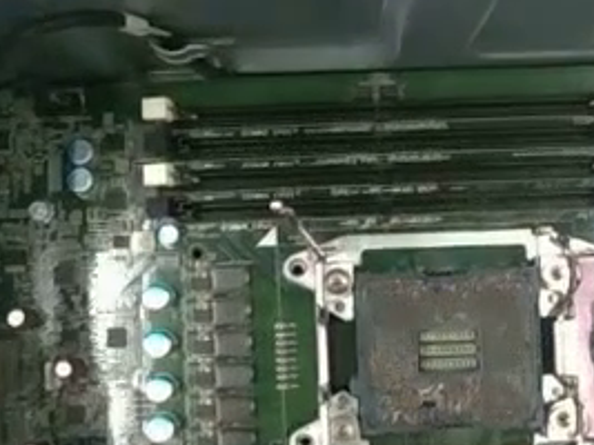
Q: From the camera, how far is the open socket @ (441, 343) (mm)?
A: 278 millimetres
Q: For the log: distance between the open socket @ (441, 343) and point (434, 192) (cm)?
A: 4.9 centimetres
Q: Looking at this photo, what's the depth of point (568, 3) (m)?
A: 0.237 metres
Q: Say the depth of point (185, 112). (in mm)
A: 286 millimetres
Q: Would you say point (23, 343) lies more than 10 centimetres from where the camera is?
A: yep
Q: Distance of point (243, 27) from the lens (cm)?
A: 25.5 centimetres
